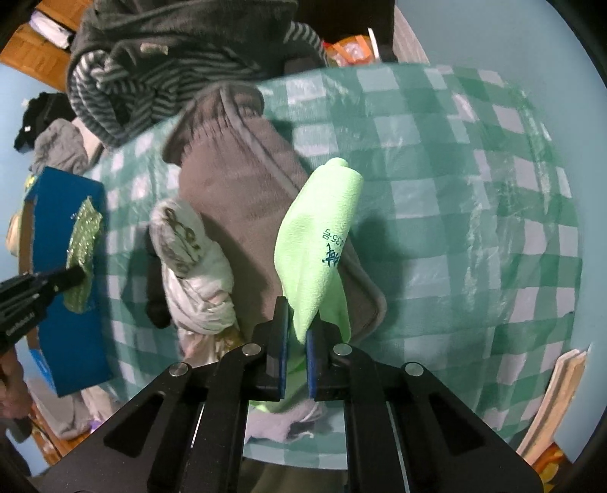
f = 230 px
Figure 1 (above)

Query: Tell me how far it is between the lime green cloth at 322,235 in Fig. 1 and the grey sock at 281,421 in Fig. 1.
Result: 0.126 m.
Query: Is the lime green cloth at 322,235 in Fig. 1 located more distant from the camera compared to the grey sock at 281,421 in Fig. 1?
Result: No.
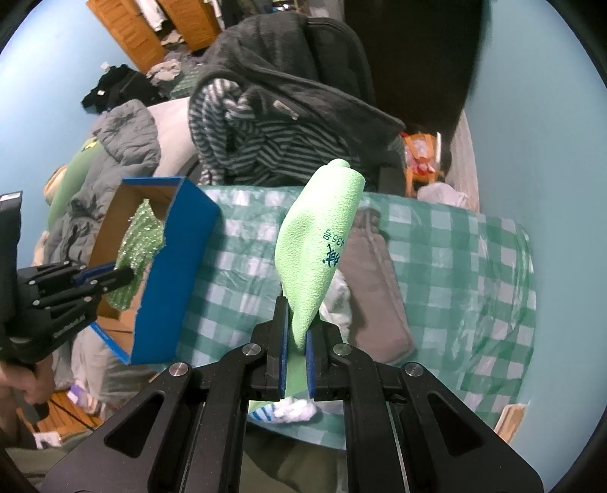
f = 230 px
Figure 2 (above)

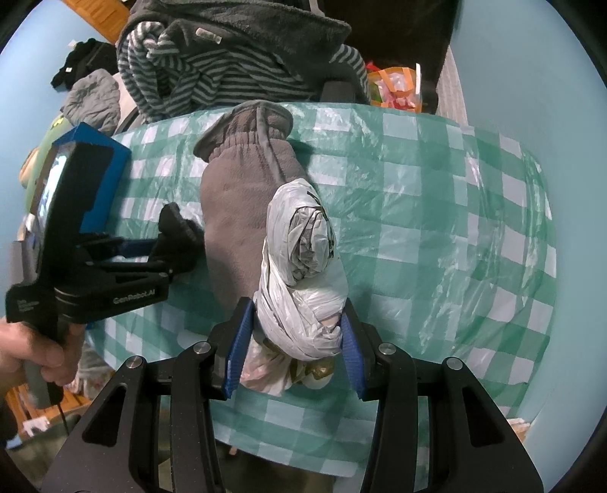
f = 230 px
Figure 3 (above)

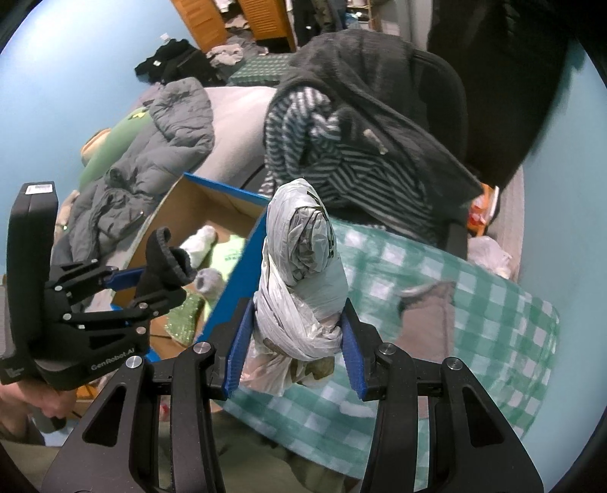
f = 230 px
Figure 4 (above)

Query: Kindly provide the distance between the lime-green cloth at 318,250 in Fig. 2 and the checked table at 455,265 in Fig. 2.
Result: 0.295 m.
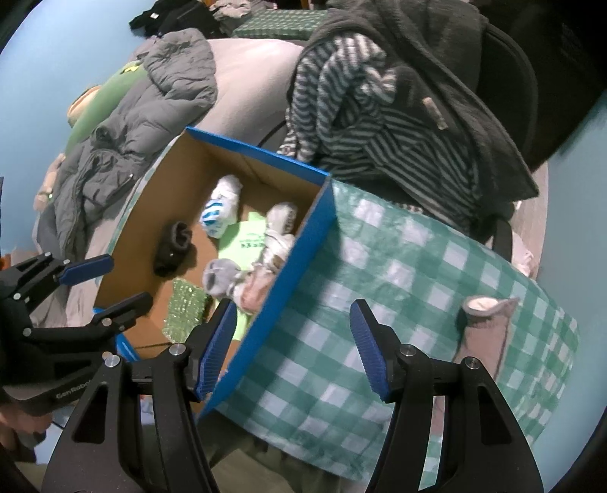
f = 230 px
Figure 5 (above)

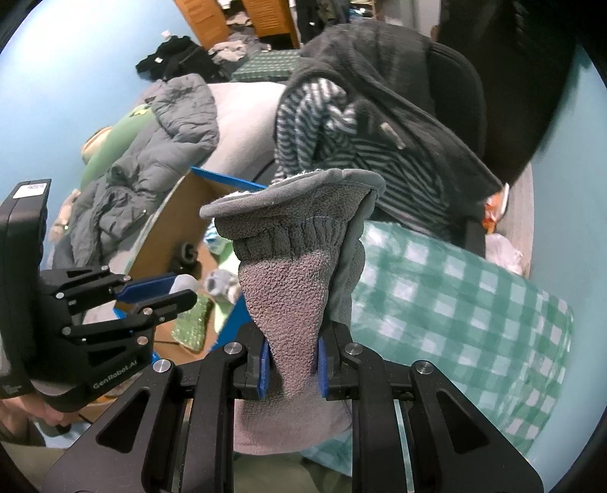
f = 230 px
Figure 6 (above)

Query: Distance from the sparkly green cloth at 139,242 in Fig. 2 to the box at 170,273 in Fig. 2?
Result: 0.155 m.
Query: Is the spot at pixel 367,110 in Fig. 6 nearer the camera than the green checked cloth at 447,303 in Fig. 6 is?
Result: No.
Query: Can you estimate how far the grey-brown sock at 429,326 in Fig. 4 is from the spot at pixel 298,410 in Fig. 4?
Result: 0.232 m.
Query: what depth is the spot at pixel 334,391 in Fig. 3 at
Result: 0.175 m.
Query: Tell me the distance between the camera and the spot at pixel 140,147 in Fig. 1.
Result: 0.239 m.
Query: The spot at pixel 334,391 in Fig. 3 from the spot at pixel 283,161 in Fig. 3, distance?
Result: 0.199 m.
